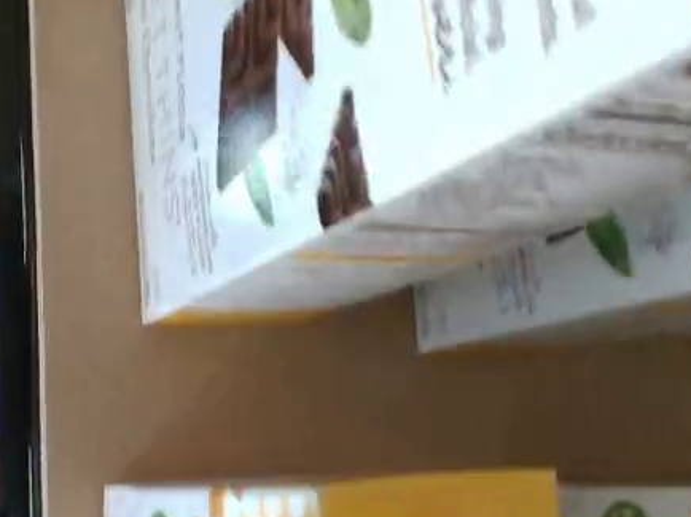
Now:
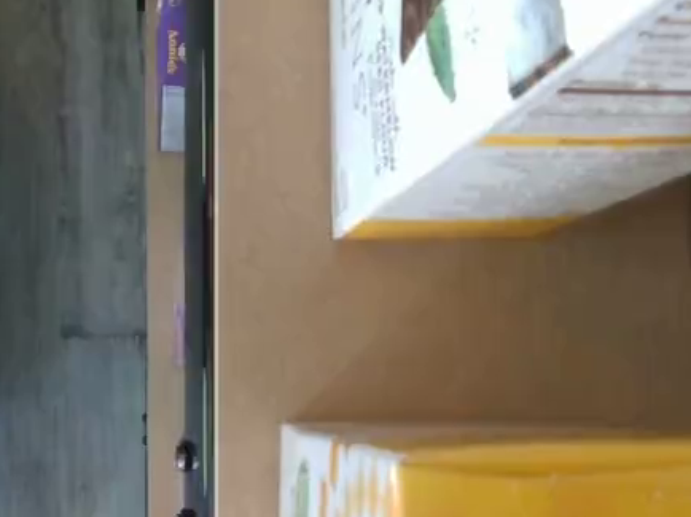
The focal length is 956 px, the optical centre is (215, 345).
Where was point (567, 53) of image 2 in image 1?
[368, 202]
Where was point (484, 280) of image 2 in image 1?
[265, 358]
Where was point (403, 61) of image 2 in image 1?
[220, 191]
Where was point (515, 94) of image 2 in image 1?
[324, 226]
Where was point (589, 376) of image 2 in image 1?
[347, 434]
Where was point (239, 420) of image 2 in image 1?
[68, 487]
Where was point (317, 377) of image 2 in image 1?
[134, 445]
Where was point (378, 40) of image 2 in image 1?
[192, 170]
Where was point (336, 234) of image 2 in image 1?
[147, 320]
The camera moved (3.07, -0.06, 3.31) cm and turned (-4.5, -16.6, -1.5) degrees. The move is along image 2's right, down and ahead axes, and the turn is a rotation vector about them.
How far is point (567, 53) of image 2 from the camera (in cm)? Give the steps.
Same point in image 1: (368, 202)
Lens distortion: small
Corrected for the turn = (368, 202) rotated by (4.5, 16.6, 1.5) degrees = (686, 114)
Parallax in x = 686 - 567 = 119 px
Pixels from centre = 686 - 215 = 471 px
Depth = (focal length * move right - pixels from centre * move ahead) / parallax = (956 * 3.07 - 471 * 3.31) / 119 = (2934.92 - 1559.01) / 119 = 1375.91 / 119 = 11.6 cm
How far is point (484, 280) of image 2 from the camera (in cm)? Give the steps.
Same point in image 1: (265, 358)
Lens distortion: small
Corrected for the turn = (265, 358) rotated by (4.5, 16.6, 1.5) degrees = (556, 286)
Parallax in x = 556 - 484 = 72 px
Pixels from centre = 556 - 215 = 341 px
Depth = (focal length * move right - pixels from centre * move ahead) / parallax = (956 * 3.07 - 341 * 3.31) / 72 = (2934.92 - 1128.71) / 72 = 1806.21 / 72 = 25.1 cm
